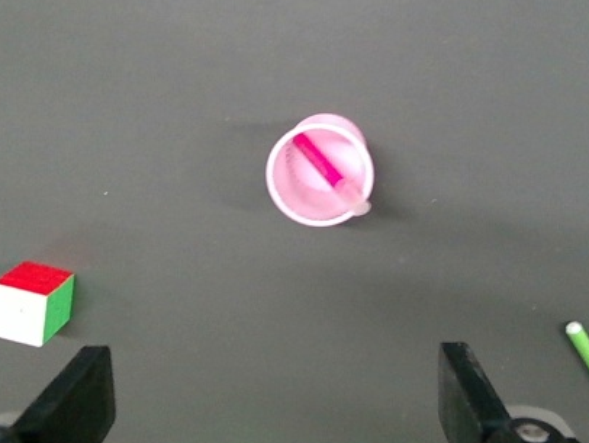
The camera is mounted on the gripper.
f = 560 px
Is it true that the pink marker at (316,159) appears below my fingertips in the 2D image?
No.
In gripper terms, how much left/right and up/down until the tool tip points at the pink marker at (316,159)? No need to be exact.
Right: 1cm; up: 4cm.
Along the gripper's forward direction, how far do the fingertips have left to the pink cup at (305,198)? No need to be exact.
Approximately 37cm.
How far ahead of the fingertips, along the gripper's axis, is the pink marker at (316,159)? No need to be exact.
Approximately 38cm.
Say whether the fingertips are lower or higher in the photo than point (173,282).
Lower.
